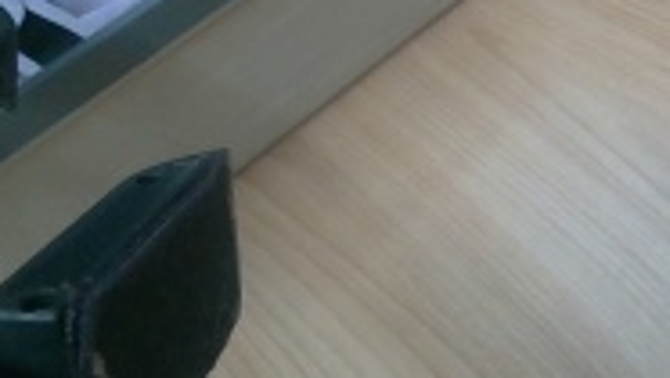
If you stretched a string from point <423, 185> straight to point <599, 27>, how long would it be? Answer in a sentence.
Between point <423, 185> and point <599, 27>, the distance is 3.7 inches.

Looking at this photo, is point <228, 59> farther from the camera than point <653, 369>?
yes

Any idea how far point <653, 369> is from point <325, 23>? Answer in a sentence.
distance from point <653, 369> to point <325, 23> is roughly 6.2 inches

